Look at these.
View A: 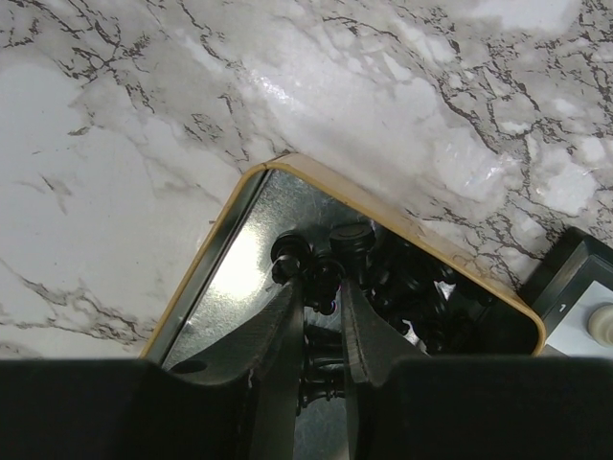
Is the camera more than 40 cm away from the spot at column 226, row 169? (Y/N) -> N
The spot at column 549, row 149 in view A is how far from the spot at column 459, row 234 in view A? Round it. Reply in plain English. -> I'd say 5 cm.
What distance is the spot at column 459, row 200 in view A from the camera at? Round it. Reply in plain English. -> Approximately 17 cm.
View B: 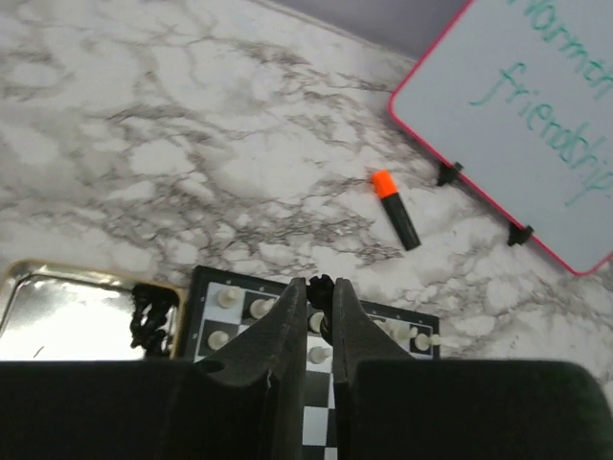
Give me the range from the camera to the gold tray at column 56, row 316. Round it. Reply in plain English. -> 33 cm or so.
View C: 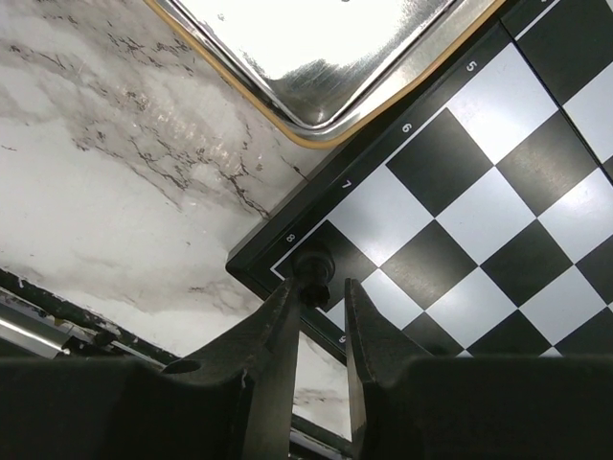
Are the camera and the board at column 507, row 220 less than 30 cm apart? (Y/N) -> Y
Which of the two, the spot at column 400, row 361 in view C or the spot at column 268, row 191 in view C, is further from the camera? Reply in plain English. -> Farther: the spot at column 268, row 191 in view C
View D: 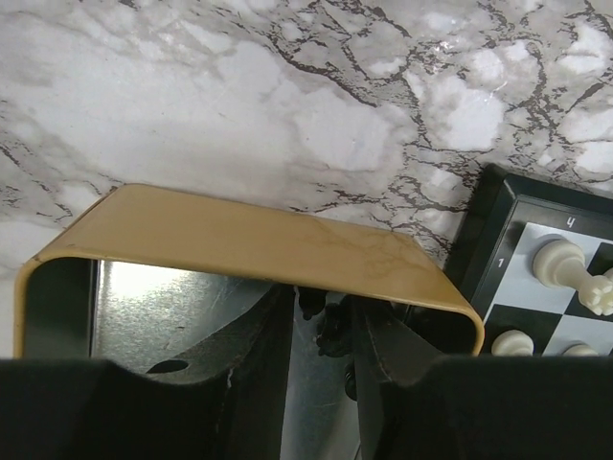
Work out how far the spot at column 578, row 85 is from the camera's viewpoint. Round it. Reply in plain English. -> Somewhere near 14 cm.
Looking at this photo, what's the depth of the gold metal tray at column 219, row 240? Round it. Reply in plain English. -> About 11 cm from the camera.
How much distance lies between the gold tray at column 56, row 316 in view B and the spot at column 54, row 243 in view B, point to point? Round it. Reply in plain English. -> ~6 cm
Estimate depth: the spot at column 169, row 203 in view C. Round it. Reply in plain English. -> About 18 cm.
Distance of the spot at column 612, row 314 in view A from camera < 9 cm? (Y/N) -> N
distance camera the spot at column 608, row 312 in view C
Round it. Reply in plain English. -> Approximately 18 cm.
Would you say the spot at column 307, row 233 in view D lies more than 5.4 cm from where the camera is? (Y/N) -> Y
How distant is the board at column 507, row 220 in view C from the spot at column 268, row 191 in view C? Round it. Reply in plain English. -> Approximately 10 cm.
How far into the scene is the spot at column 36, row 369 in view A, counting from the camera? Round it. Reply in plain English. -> Estimated at 4 cm.
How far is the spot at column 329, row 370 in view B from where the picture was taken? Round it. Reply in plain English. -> Depth: 7 cm.
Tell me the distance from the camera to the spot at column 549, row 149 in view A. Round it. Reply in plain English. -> 16 cm.
